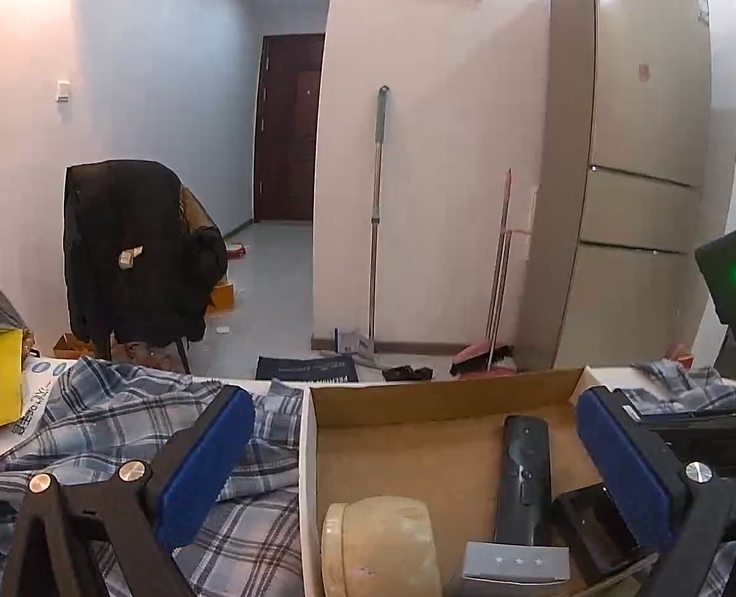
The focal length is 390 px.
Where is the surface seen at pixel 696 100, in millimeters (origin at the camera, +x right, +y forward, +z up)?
(1114, 842, 679)

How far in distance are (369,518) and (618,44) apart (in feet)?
4.474

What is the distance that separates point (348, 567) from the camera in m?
0.129

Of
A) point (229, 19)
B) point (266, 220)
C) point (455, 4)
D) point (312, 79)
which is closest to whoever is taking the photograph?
point (455, 4)

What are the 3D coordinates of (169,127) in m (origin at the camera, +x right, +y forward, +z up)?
(-1.441, 2.298, 1.164)

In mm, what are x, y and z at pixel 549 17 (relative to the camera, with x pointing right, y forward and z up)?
(744, 1207, 1212)

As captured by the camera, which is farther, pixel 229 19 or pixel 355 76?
pixel 229 19

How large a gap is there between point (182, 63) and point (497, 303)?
2665 mm

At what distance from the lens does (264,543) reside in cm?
19.3

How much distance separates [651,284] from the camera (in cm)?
112.7

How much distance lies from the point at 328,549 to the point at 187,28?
10.357 ft

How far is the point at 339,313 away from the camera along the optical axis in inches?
69.88

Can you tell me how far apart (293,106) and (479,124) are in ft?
9.940

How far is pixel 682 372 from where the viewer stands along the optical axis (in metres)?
0.325

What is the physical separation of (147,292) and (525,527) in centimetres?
132.3

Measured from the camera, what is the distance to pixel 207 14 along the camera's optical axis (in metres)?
2.321

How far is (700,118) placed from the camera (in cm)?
86.4

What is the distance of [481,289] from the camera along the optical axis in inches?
66.06

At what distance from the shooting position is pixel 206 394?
31.9 centimetres

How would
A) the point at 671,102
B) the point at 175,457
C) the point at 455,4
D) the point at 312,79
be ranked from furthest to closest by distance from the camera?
the point at 312,79
the point at 455,4
the point at 671,102
the point at 175,457

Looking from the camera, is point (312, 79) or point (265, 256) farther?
point (312, 79)

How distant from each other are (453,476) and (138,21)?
2.629m

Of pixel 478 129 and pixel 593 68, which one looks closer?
pixel 593 68
